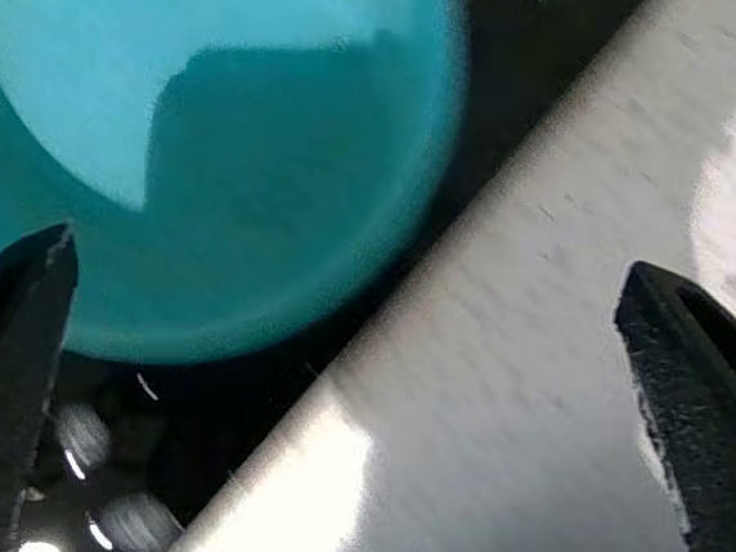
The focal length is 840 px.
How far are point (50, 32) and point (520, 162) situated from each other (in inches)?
4.45

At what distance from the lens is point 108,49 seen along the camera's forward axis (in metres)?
0.185

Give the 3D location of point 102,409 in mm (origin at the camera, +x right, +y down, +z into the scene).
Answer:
(-65, 33, 196)

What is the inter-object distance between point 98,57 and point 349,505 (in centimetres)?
12.1

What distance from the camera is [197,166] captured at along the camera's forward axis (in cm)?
18.9

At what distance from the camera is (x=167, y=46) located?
0.616 feet

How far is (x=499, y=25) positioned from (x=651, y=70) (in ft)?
0.128

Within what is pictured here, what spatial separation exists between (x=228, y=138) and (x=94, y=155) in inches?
1.21

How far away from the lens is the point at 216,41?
0.621ft

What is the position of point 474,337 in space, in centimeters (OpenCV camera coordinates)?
(2.5, 1.5, 20.6)

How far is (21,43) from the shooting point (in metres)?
0.180

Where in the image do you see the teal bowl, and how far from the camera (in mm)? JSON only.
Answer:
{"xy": [146, 86], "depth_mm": 187}

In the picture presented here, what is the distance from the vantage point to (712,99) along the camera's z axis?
8.46 inches

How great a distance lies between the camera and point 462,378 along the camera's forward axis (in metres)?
0.205

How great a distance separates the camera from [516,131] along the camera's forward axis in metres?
0.209
